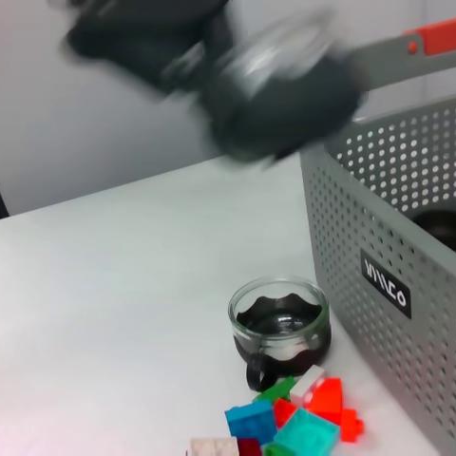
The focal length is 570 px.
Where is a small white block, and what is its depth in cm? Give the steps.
Pixel: (306, 385)
Opposite edges: (293, 403), (320, 369)
Size in the image = √((320 − 293)² + (403 − 369)²) = 43 px
Physical size ≈ 3.3 cm
Distance = focal length × physical size ÷ size in the image = 570 × 3.3 ÷ 43 = 43.7 cm
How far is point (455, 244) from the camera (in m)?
0.513
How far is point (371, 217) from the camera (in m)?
0.338
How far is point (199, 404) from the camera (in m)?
0.434
